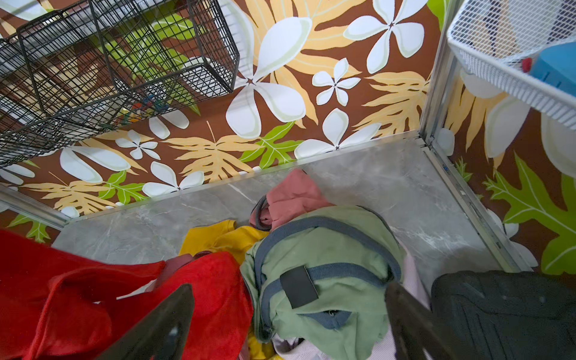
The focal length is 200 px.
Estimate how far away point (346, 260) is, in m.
0.25
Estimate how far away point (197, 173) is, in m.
0.60
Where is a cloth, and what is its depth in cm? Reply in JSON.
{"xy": [295, 198], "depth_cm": 40.6}
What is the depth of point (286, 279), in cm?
25.9
